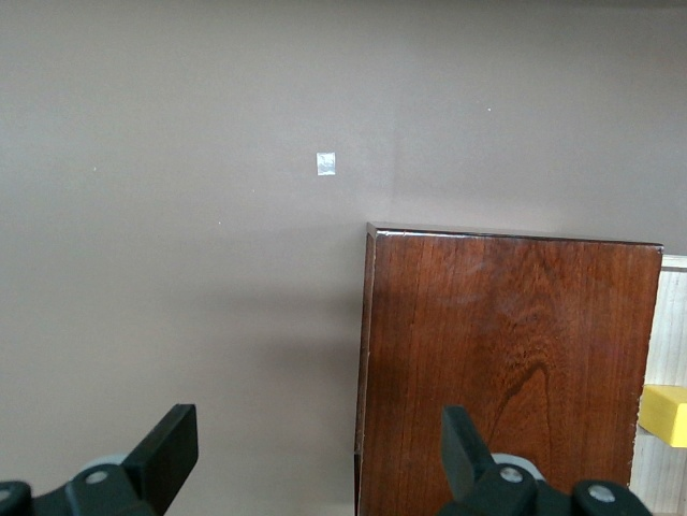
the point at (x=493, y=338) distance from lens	14.8 in
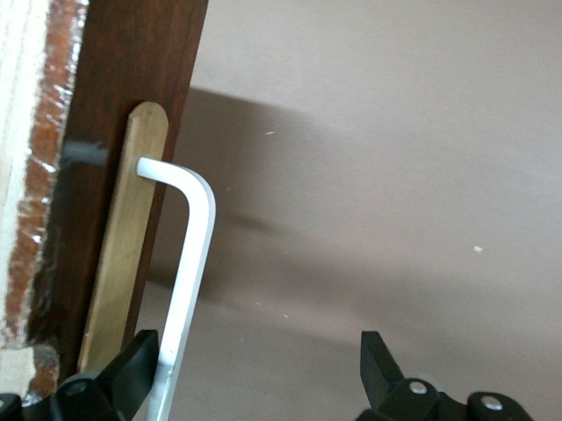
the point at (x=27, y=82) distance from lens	4.1 in
